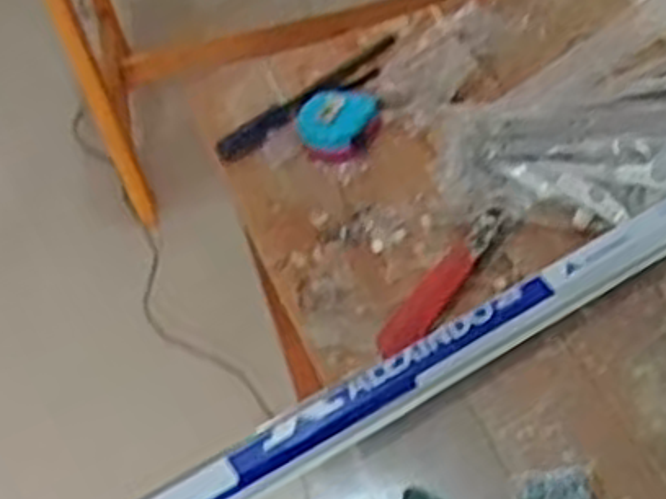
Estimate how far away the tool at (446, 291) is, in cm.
92.1
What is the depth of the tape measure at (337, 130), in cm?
104.3
